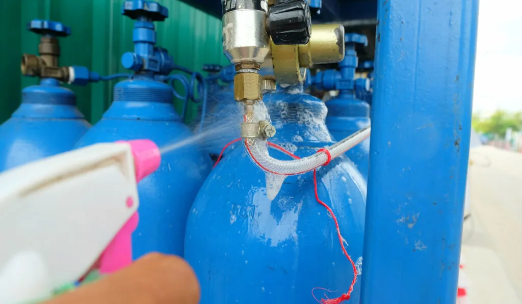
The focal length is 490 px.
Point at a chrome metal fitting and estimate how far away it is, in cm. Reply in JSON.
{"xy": [245, 36], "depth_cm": 43.7}
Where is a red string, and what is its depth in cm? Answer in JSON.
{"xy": [287, 153], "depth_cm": 55.2}
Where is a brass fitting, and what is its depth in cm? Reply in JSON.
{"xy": [308, 53], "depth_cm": 51.5}
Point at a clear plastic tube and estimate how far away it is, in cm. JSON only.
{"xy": [303, 163], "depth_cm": 50.0}
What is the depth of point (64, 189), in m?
0.296
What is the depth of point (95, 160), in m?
0.314
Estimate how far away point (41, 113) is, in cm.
78.4
